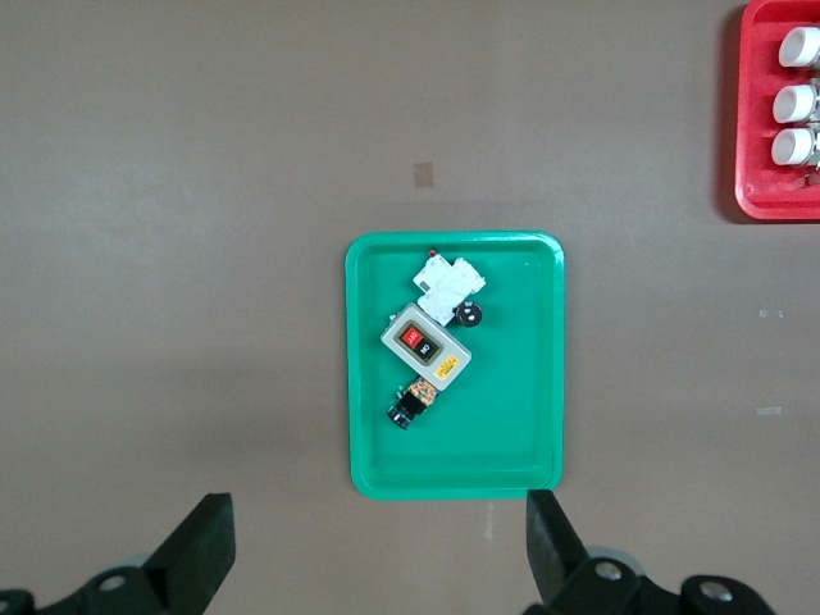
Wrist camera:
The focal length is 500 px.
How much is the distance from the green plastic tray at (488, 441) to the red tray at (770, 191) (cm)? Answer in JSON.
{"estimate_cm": 46.9}
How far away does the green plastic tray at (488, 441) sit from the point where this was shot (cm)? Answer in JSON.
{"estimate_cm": 63.8}
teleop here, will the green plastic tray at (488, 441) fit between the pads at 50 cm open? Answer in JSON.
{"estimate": true}
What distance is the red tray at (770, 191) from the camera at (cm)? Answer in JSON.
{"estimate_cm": 60.9}
